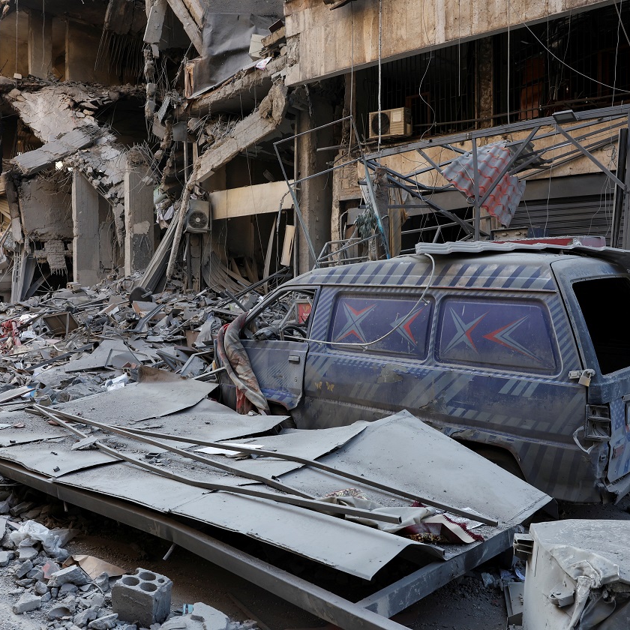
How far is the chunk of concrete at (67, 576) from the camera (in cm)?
362.3
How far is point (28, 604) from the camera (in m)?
3.41
